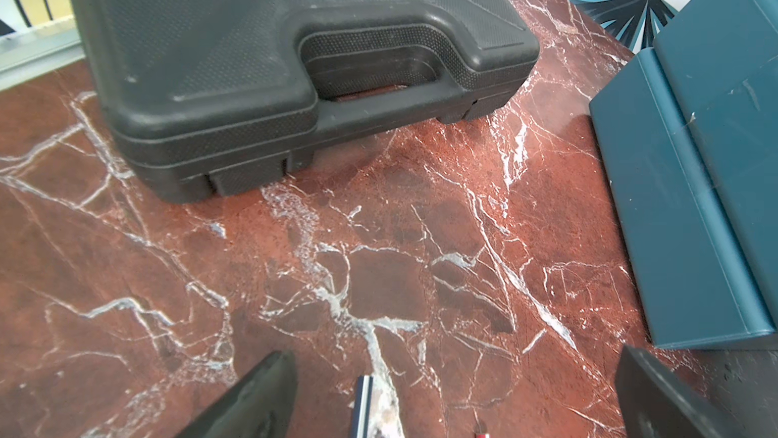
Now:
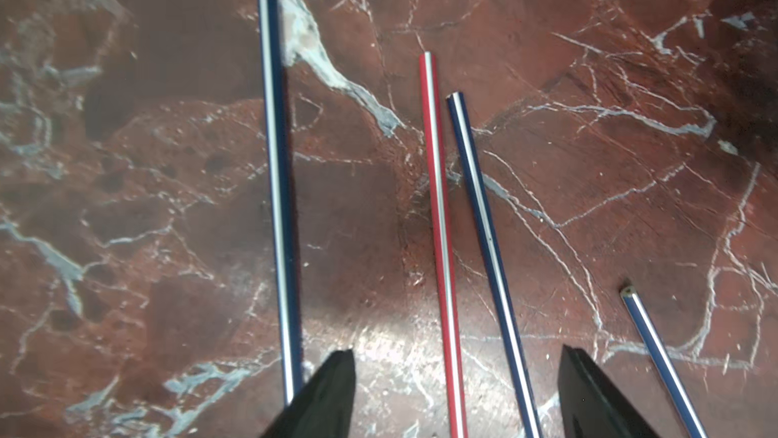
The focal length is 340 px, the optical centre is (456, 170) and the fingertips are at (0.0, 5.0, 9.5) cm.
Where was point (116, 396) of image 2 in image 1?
out of view
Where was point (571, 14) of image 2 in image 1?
[581, 392]
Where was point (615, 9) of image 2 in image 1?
[608, 387]
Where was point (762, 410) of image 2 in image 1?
out of view
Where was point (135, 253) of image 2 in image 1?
out of view
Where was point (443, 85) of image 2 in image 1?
out of view
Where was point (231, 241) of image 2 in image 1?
out of view
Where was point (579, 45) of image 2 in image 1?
[589, 419]
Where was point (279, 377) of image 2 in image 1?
out of view
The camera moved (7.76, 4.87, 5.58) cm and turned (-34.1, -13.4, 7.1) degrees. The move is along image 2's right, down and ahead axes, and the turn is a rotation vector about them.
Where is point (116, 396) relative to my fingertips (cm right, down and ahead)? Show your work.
In image 1: out of view, so can't triangulate
Depth ≈ 13.0 cm
Right of the camera ≈ -13.1 cm
Down from the camera ≈ 8.1 cm
Offset = (right, down, depth) − fingertips = (-13.1, 8.1, 13.0) − (0.0, 5.0, 9.5) = (-13.1, 3.1, 3.5) cm
Between the fingers? no
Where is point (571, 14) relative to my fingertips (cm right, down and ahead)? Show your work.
In image 1: (581, 392)
Lens distortion: small, but non-square pixels can throw off triangulation
Depth ≈ 15.2 cm
Right of the camera ≈ 5.2 cm
Down from the camera ≈ -6.5 cm
Offset = (right, down, depth) − fingertips = (5.2, -6.5, 15.2) − (0.0, 5.0, 9.5) = (5.2, -11.5, 5.7) cm
Between the fingers? no
